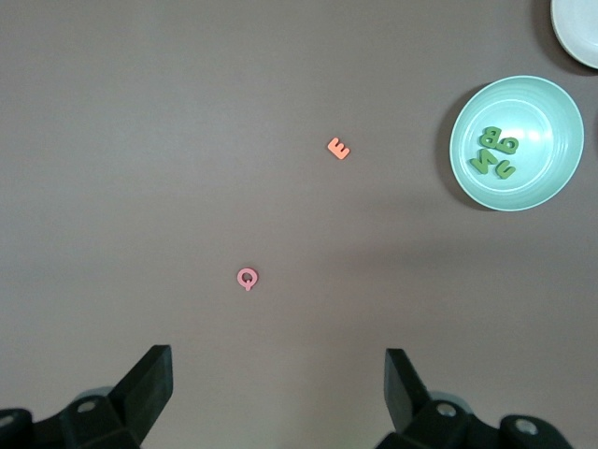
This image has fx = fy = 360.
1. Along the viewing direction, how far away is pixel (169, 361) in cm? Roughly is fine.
15 cm.
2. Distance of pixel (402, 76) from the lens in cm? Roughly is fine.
55 cm.
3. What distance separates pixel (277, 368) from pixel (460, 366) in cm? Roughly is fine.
32 cm.
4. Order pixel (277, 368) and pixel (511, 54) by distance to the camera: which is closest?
Pixel (511, 54).
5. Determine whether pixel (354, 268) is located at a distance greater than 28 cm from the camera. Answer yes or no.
Yes.
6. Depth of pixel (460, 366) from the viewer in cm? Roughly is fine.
63 cm.
